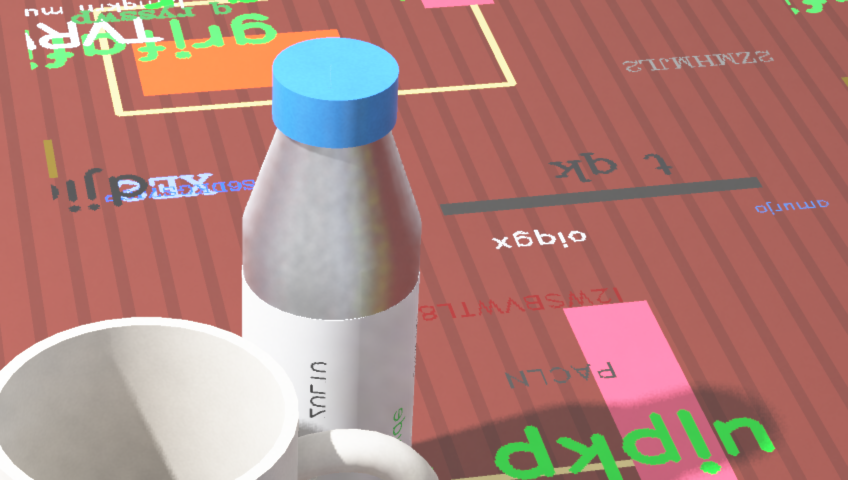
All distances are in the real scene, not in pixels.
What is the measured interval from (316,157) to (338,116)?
0.014 metres

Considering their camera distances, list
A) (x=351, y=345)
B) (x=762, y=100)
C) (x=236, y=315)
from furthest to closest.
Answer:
(x=762, y=100)
(x=236, y=315)
(x=351, y=345)

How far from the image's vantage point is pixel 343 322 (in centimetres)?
56.9

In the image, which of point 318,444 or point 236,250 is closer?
point 318,444

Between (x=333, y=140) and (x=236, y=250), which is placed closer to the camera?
(x=333, y=140)

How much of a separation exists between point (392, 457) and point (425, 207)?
0.234 m

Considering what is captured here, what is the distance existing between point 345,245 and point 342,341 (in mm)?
27

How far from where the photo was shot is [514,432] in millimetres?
671

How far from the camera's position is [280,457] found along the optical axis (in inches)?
20.30

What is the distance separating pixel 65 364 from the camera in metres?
0.552

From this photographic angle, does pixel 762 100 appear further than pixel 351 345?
Yes

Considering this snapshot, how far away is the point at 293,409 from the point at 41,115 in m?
0.305

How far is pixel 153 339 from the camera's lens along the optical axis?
0.557 meters

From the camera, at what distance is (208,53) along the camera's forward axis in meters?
0.845

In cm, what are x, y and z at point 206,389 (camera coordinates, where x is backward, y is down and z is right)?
(-56.2, 3.6, -5.2)

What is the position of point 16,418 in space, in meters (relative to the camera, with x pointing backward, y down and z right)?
(-0.544, 0.042, -0.095)

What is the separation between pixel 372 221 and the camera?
1.836ft

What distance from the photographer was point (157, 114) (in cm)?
80.9

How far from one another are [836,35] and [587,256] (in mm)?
184

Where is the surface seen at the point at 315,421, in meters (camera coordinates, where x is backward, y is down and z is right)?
(-0.586, 0.045, -0.027)

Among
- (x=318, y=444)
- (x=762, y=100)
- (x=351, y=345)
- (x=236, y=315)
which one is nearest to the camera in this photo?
(x=318, y=444)

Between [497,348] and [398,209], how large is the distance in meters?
0.147

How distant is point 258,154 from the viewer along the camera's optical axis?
0.790 metres
